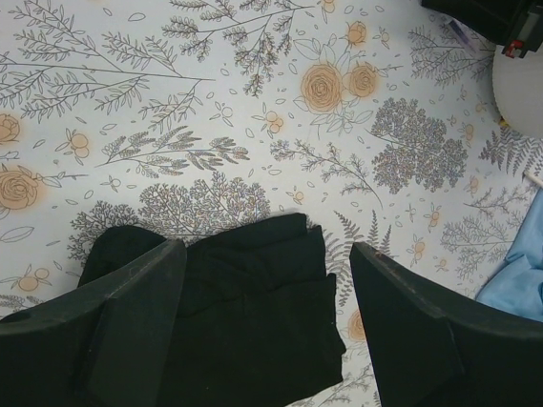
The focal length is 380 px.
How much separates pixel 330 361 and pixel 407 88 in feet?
0.881

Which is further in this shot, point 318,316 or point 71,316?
point 318,316

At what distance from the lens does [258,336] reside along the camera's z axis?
31.9cm

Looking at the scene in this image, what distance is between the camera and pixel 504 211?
43.3 cm

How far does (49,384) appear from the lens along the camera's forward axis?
0.061 m

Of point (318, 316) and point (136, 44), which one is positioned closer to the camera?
point (136, 44)

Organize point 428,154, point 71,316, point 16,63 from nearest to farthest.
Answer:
point 71,316 → point 16,63 → point 428,154

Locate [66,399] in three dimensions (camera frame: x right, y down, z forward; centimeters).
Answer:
(-3.7, 3.6, 6.7)

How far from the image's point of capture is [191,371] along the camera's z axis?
301 mm

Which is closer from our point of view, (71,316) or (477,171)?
(71,316)

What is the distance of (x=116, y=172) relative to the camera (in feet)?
0.874

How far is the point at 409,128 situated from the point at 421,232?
110 millimetres

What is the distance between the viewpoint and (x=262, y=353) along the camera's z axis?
0.325m

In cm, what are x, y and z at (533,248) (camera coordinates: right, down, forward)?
(32.1, 5.5, 45.4)

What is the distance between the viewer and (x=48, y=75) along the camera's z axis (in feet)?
0.784

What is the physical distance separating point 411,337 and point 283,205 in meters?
0.239

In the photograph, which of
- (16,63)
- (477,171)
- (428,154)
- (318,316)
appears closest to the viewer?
(16,63)

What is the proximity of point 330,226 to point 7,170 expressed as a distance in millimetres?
253

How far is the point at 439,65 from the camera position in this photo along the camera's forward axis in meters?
0.354

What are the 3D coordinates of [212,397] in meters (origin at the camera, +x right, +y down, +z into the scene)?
(-0.050, 0.166, 0.317)

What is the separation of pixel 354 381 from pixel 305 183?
22.7 centimetres

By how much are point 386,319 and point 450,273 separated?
0.360 meters

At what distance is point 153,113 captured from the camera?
0.879ft
